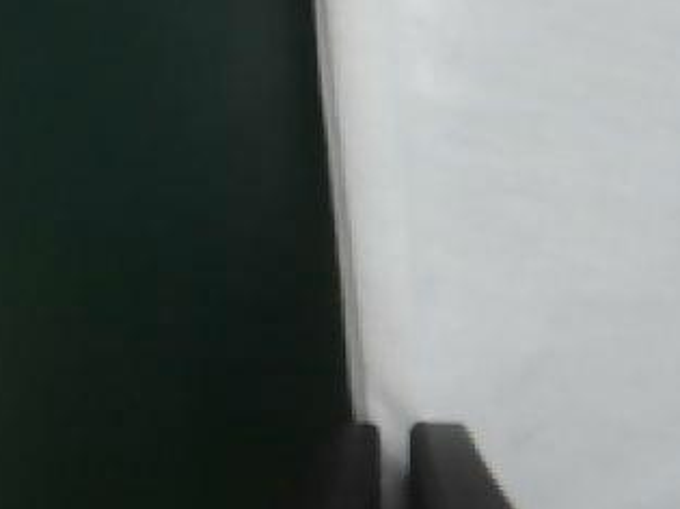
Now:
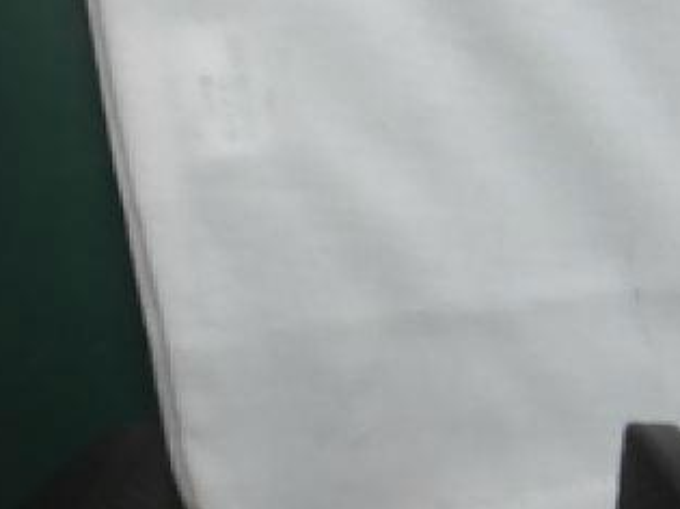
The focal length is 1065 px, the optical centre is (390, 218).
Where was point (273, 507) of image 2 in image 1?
hidden
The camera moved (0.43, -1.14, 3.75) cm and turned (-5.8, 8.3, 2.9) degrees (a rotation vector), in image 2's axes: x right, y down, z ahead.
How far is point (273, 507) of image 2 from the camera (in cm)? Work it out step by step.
In image 1: hidden, so can't triangulate
Estimated depth ~ 16.2 cm
